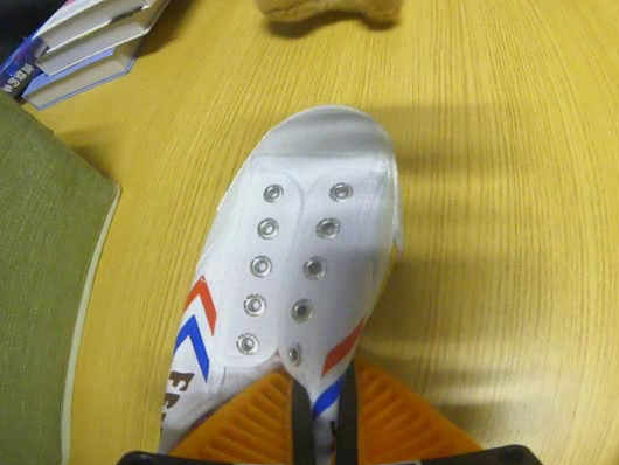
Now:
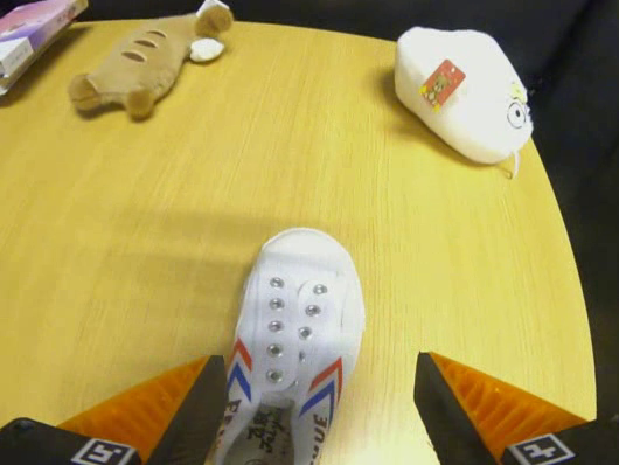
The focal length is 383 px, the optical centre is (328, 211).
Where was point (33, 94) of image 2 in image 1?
[185, 31]
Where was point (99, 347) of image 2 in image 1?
[467, 389]
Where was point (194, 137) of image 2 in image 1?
[481, 40]
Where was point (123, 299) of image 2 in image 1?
[494, 298]
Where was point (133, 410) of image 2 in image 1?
on the gripper
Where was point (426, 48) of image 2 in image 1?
out of view
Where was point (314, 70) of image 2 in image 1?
out of view
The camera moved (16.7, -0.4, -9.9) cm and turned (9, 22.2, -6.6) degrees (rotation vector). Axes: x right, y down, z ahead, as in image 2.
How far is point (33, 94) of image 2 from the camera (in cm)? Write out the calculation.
Same point in image 1: (185, 31)
Lens distortion: too large to triangulate
Depth by eye ≈ 41.1 cm
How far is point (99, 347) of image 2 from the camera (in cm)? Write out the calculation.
Same point in image 1: (467, 389)
Lens distortion: too large to triangulate
Depth by eye ≈ 23.7 cm
